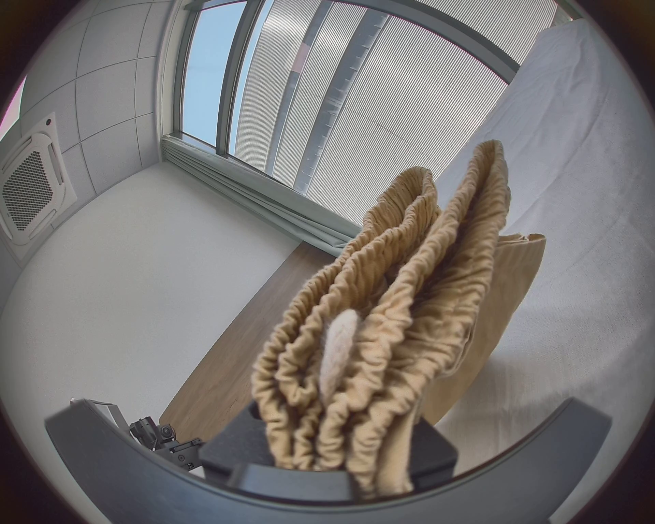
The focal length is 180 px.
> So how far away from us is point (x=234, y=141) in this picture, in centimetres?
I'd say 126.1cm.
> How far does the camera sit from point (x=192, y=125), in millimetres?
1272mm.
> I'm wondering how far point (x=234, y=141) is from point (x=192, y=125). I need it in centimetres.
My estimate is 70.4cm.
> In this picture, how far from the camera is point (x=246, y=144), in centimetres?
It's roughly 119.2cm from the lens.
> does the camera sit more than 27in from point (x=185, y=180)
Yes.
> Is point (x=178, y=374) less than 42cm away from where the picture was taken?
No.
